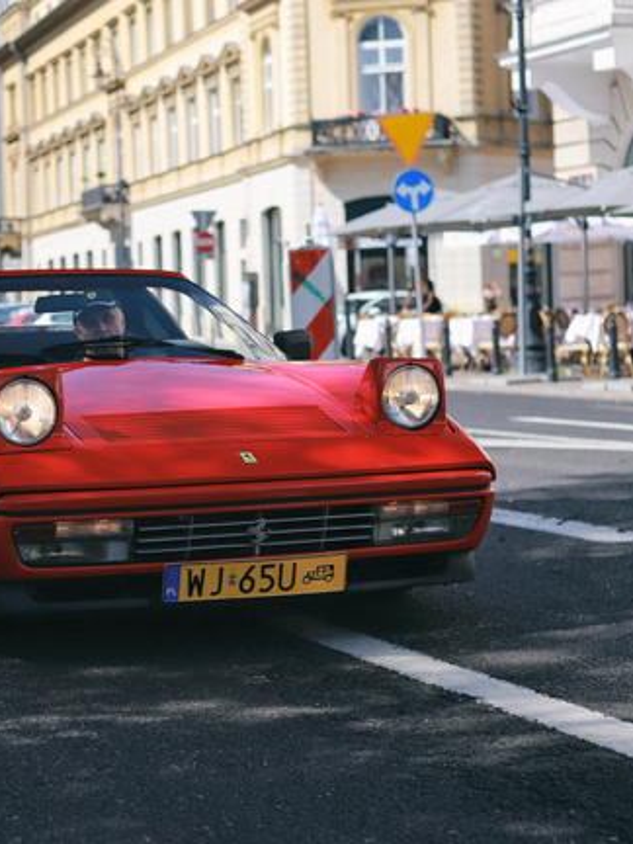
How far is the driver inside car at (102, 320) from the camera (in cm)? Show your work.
Edge pixels: (73, 320), (126, 321)
Actual span ≈ 19.3 cm
Span in the image = √((126 - 73)² + (321 - 320)²) = 53 px
Focal length ≈ 1720 px
Distance = focal length × actual span / span in the image = 1720 × 19.3 / 53 = 626.3 cm
